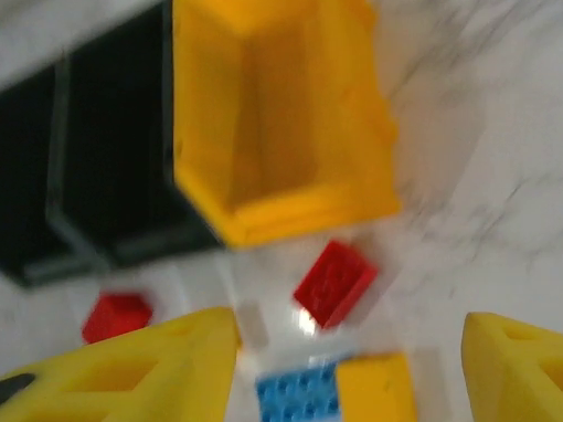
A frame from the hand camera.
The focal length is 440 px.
Quick one: is the red brick under 1.8 centimetres wide? Yes or no?
No
Which one is farther, camera-wise: the red brick or the yellow bin?
The yellow bin
what length is the red brick
4.9 centimetres
